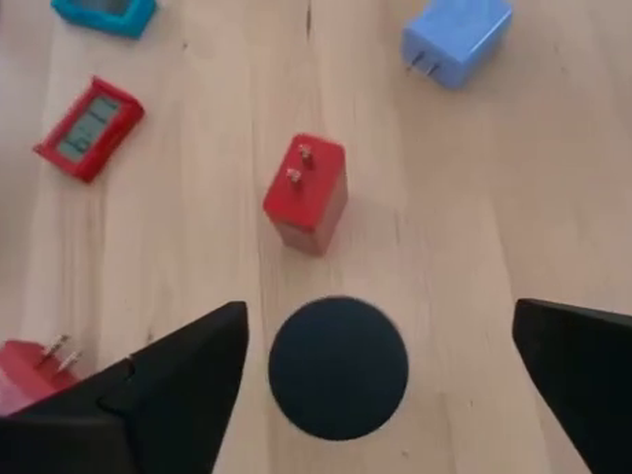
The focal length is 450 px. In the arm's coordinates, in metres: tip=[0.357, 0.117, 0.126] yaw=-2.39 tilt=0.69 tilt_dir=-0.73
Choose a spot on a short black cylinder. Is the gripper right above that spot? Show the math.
Short black cylinder: at (337, 366)
Going straight down, the gripper lands at: (387, 342)
Error right in the image ~ -0.015 m
Error up in the image ~ -0.008 m
Image right, in the arm's axes = (cos(yaw), sin(yaw)) = (cos(-2.39), sin(-2.39)) = (-0.731, -0.683)
Image up, in the arm's axes = (-sin(yaw), cos(yaw)) = (0.683, -0.731)
Move = error right * image right + error up * image up = -0.015 * (-0.731, -0.683) + (-0.008) * (0.683, -0.731) = (0.006, 0.016) m
New position = tip + move = (0.357, 0.117) + (0.006, 0.016) = (0.363, 0.133) m
Distance to move = sqrt(0.006**2 + 0.016**2) = 0.017 m
Lined up (within 0.02 m)? 0.017 < 0.02, so yes
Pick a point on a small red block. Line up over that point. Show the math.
Small red block: at (307, 194)
Going straight down, the gripper lands at: (387, 342)
Error right in the image ~ -0.035 m
Error up in the image ~ 0.075 m
Image right, in the arm's axes = (cos(yaw), sin(yaw)) = (cos(-2.39), sin(-2.39)) = (-0.731, -0.683)
Image up, in the arm's axes = (-sin(yaw), cos(yaw)) = (0.683, -0.731)
Move = error right * image right + error up * image up = -0.035 * (-0.731, -0.683) + 0.075 * (0.683, -0.731) = (0.077, -0.031) m
New position = tip + move = (0.357, 0.117) + (0.077, -0.031) = (0.434, 0.086) m
Distance to move = sqrt(0.077**2 + (-0.031)**2) = 0.083 m
Lined up to begin with (within 0.02 m)? 0.083 >= 0.02, so no
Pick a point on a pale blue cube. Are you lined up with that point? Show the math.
Pale blue cube: at (456, 40)
Going straight down, the gripper lands at: (387, 342)
Error right in the image ~ 0.049 m
Error up in the image ~ 0.187 m
Image right, in the arm's axes = (cos(yaw), sin(yaw)) = (cos(-2.39), sin(-2.39)) = (-0.731, -0.683)
Image up, in the arm's axes = (-sin(yaw), cos(yaw)) = (0.683, -0.731)
Move = error right * image right + error up * image up = 0.049 * (-0.731, -0.683) + 0.187 * (0.683, -0.731) = (0.092, -0.170) m
New position = tip + move = (0.357, 0.117) + (0.092, -0.170) = (0.449, -0.053) m
Distance to move = sqrt(0.092**2 + (-0.170)**2) = 0.193 m
Lined up (within 0.02 m)? 0.193 >= 0.02, so no
